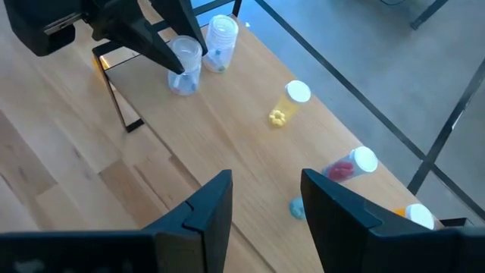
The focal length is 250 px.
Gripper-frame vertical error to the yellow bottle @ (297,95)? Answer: up 0.6cm
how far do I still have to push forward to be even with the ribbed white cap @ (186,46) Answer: approx. 15.8cm
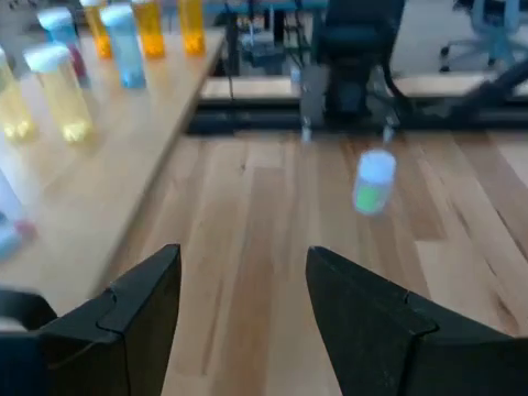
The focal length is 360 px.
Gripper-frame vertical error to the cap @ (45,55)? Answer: up 6.5cm
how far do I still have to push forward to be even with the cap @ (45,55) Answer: approx. 14.2cm
